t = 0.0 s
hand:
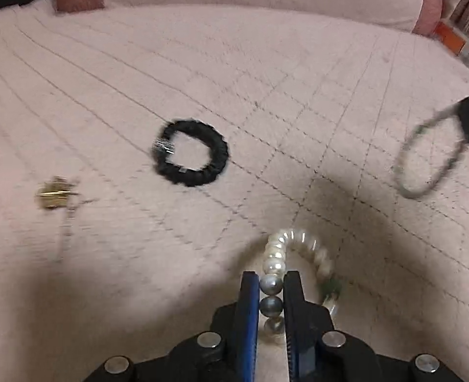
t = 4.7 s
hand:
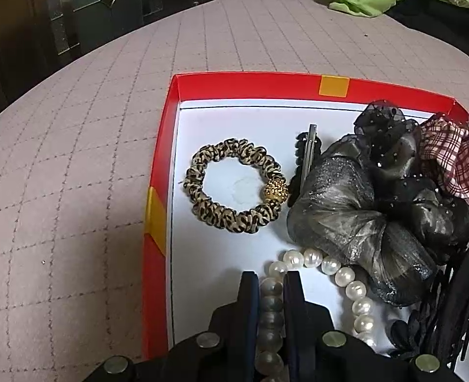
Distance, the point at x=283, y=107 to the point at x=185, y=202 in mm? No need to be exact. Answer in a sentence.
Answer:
As the crow flies, the point at x=283, y=107 to the point at x=185, y=202 is 113 mm.
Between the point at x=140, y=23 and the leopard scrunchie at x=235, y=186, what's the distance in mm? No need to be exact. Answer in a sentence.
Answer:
distance from the point at x=140, y=23 to the leopard scrunchie at x=235, y=186 is roughly 787 mm
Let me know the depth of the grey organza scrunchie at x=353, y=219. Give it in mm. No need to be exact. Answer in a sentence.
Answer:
The distance from the camera to the grey organza scrunchie at x=353, y=219 is 118 mm.
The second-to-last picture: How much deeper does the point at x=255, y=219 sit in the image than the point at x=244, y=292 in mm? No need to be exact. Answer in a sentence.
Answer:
Relative to the camera, the point at x=255, y=219 is deeper than the point at x=244, y=292 by 82 mm.
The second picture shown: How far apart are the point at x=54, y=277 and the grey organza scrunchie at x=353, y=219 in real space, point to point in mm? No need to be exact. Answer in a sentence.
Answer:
A straight line from the point at x=54, y=277 to the grey organza scrunchie at x=353, y=219 would be 151 mm long.
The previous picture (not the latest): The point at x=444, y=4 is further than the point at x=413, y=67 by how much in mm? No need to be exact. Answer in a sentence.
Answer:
Measured from the camera, the point at x=444, y=4 sits behind the point at x=413, y=67 by 109 mm.
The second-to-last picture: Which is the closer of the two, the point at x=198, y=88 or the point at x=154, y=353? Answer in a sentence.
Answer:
Between the point at x=198, y=88 and the point at x=154, y=353, the one closer to the camera is the point at x=154, y=353.
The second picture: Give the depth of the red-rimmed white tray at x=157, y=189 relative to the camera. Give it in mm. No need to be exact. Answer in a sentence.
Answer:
The camera sees the red-rimmed white tray at x=157, y=189 at a depth of 139 mm.
